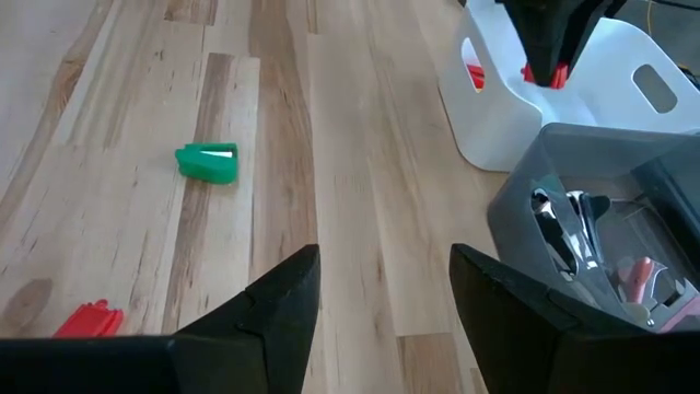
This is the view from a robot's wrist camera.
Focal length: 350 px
1. If something is placed just right of the small green stapler near x=208, y=162 in the picture, is it on the side of the small green stapler near x=208, y=162 that faces the small red stapler near x=89, y=321?
a) yes
b) no
b) no
2. If things can only be pushed rightward in the camera's view, which of the small red stapler near x=89, y=321 or the small green stapler near x=208, y=162 should be pushed to widen the gap between them?
a) the small green stapler
b) the small red stapler
a) the small green stapler
3. Which side of the photo, top or bottom, should a crop start from so that the small green stapler near x=208, y=162 disappears before the small red stapler near x=89, y=321?
a) top
b) bottom
a) top
4. Suppose a half-photo thumbnail must include the part of the grey bin near x=579, y=236. Which half, right or left, should it show?
a) right
b) left
a) right
